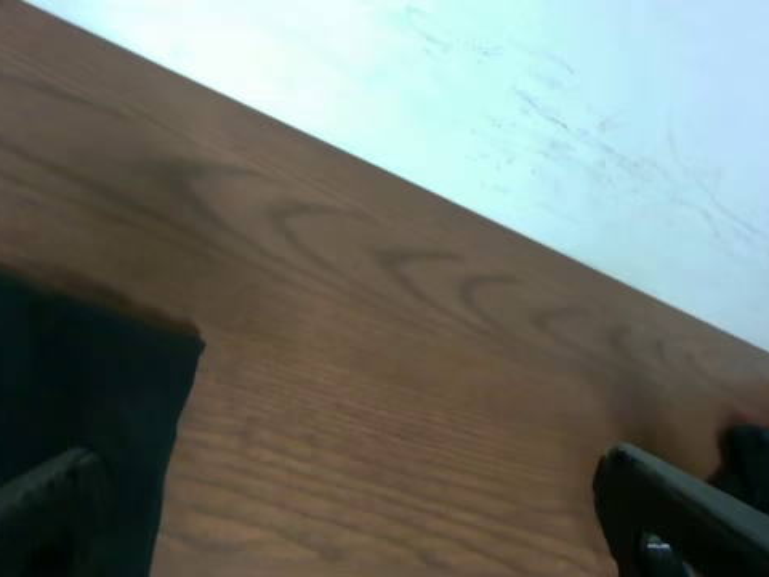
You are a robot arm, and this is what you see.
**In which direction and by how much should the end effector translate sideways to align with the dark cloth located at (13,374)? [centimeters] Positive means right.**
-17.9

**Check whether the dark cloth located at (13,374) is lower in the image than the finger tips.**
no

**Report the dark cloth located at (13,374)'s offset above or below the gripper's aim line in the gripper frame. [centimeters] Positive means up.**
-8.8

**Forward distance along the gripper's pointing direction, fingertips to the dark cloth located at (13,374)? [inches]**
6.0

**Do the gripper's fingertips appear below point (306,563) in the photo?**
no

